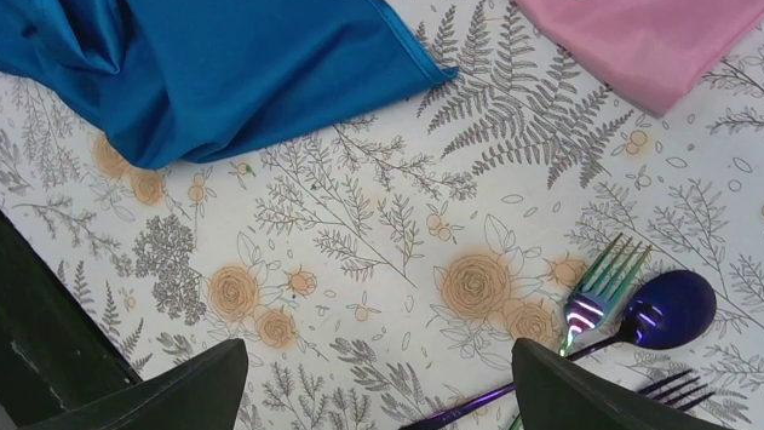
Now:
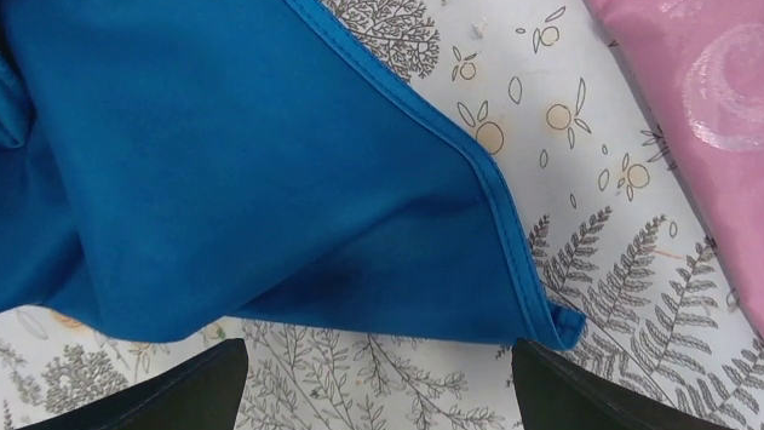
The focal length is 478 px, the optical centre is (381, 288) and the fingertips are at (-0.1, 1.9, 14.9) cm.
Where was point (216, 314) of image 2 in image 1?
[242, 117]
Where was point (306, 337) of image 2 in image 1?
[302, 149]
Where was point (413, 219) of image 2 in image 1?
[347, 45]
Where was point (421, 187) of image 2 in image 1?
[345, 18]
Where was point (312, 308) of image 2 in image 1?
[301, 120]
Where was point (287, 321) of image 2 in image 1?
[288, 137]
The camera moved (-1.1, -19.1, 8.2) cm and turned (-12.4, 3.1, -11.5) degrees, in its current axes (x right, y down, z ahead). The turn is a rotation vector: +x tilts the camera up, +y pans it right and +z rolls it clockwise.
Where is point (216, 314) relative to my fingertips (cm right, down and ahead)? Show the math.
Same point in image 1: (242, 117)
Lens distortion: small
Corrected for the turn = (242, 117) rotated by (12.4, -3.1, 11.5) degrees = (249, -47)
Shift in y = -47 - 314 = -361 px
Pixels from centre = -47 - 288 = -335 px
Depth = (focal length * move down - pixels from centre * move ahead) / shift = (478 * (-19.1) - (-335) * 8.2) / (-361) = (-9129.8 - (-2747)) / (-361) = -6382.8 / (-361) = 17.7 cm
Right of the camera = (x - centre x) * depth / focal length = (216 - 381) * 17.7 / 478 = -6.1 cm
Down from the camera = (y - centre y) * depth / focal length = (314 - 288) * 17.7 / 478 = 1.0 cm
Offset = (right, down, depth) - fingertips = (-6.1, 1.0, 17.7) - (-0.1, 1.9, 14.9) = (-6.0, -0.9, 2.8) cm
Would the fingertips close on that exact spot? no
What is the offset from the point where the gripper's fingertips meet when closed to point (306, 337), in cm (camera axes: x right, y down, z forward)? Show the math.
Same point in image 1: (302, 149)
Lens distortion: small
Corrected for the turn = (302, 149) rotated by (12.4, -3.1, 11.5) degrees = (310, 8)
Shift in y = 8 - 337 = -329 px
Pixels from centre = 8 - 288 = -280 px
Depth = (focal length * move down - pixels from centre * move ahead) / shift = (478 * (-19.1) - (-280) * 8.2) / (-329) = (-9129.8 - (-2296)) / (-329) = -6833.8 / (-329) = 20.8 cm
Right of the camera = (x - centre x) * depth / focal length = (306 - 381) * 20.8 / 478 = -3.3 cm
Down from the camera = (y - centre y) * depth / focal length = (337 - 288) * 20.8 / 478 = 2.1 cm
Offset = (right, down, depth) - fingertips = (-3.3, 2.1, 20.8) - (-0.1, 1.9, 14.9) = (-3.2, 0.2, 5.9) cm
Would the fingertips close on that exact spot? no
